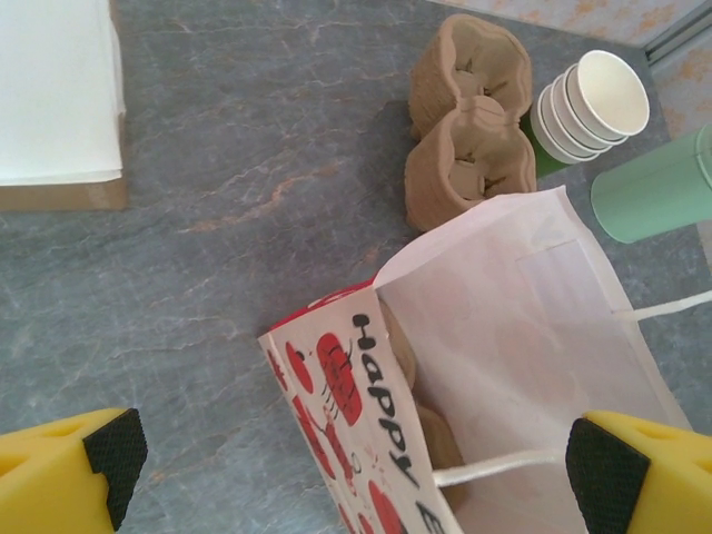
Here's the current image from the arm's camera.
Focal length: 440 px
Which is the more distant of point [130, 79] and point [117, 422]?
(A) point [117, 422]
(B) point [130, 79]
-> (B) point [130, 79]
What's the distance to point [20, 498] from the camera position?
(A) 1.4 cm
(B) 6.0 cm
(C) 2.9 cm
-> (B) 6.0 cm
How far away from the viewer does point [101, 38] sit?
(A) 53.3 cm
(B) 83.1 cm
(C) 34.2 cm
(D) 129.6 cm
-> (C) 34.2 cm
distance camera point [161, 297]
(A) 37.1 cm
(B) 80.4 cm
(C) 54.6 cm
-> (A) 37.1 cm
